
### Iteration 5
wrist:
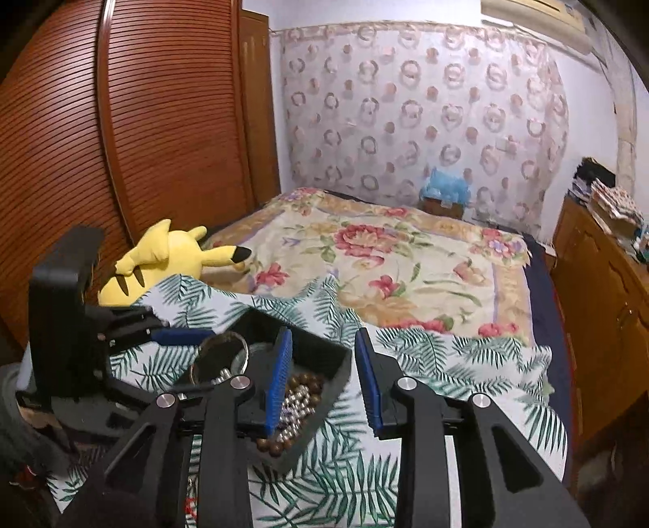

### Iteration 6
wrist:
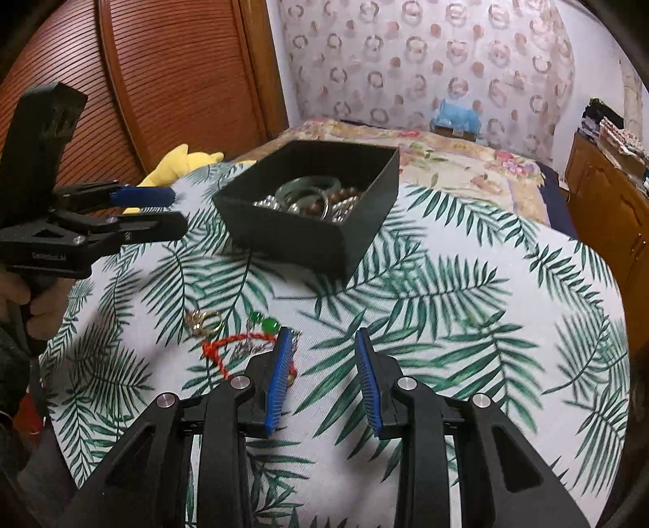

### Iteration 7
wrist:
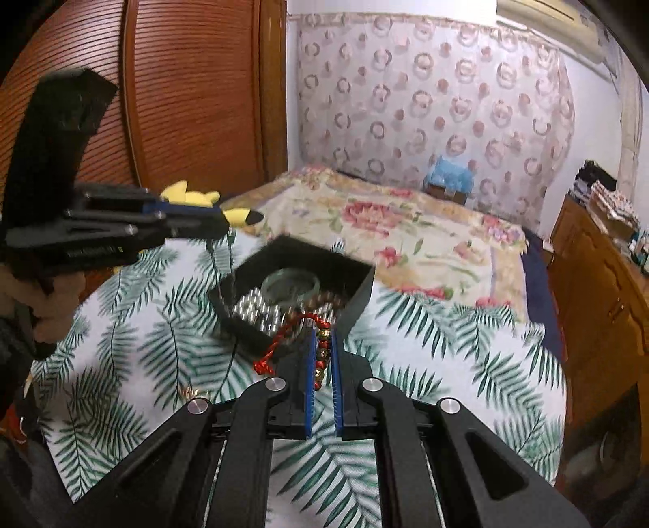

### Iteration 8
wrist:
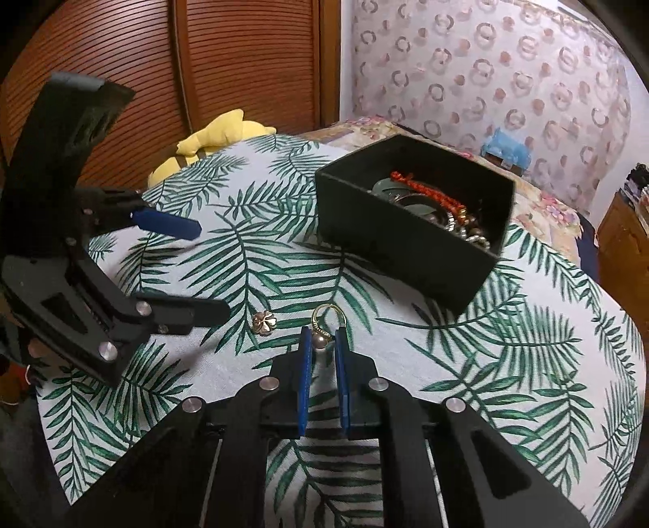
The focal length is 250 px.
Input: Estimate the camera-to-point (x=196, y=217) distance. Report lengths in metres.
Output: Depth: 0.229 meters.
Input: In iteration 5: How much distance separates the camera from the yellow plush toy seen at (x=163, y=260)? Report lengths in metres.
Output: The depth is 0.617 meters.
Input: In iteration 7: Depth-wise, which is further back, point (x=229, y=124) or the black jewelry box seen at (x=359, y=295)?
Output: Probably point (x=229, y=124).
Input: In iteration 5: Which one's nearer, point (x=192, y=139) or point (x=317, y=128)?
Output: Closer: point (x=192, y=139)
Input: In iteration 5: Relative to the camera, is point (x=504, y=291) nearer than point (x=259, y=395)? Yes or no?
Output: No.
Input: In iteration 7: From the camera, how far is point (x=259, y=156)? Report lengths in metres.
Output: Roughly 1.270 meters.
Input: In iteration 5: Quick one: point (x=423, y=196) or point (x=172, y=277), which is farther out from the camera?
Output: Point (x=423, y=196).
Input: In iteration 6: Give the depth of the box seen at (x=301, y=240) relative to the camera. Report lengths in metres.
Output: The camera is 0.177 meters from the box seen at (x=301, y=240).
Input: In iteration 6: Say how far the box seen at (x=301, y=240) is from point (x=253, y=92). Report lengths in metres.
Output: 1.325 meters
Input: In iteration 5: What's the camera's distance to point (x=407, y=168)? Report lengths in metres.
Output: Its depth is about 1.720 meters.
